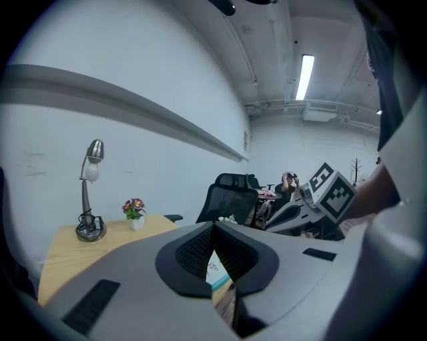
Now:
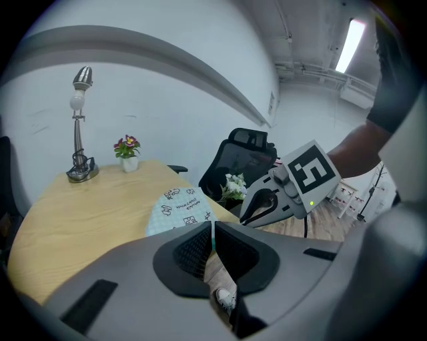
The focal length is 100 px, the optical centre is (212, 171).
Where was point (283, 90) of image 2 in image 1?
[254, 127]
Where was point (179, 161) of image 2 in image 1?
[173, 210]
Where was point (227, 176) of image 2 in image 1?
[220, 219]
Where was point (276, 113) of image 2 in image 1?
[251, 148]
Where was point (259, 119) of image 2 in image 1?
[237, 156]
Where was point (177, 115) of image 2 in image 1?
[168, 168]
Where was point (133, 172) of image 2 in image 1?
[140, 230]
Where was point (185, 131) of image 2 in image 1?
[175, 181]
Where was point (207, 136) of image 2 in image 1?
[194, 182]
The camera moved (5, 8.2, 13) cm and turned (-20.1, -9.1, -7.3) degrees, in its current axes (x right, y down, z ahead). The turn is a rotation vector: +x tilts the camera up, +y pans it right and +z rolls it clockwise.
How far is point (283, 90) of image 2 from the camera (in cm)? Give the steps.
Match in image 1: (254, 127)
Lens distortion: too large to triangulate
Depth ≈ 219.0 cm
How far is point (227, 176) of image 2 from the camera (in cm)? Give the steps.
Match in image 1: (220, 219)
Lens distortion: small
With the camera's turn undone = (220, 219) rotated by (20.1, 9.1, 7.3) degrees = (231, 183)
Shift in y = 183 - 176 = 7 px, too small to triangulate
Depth ≈ 68.5 cm
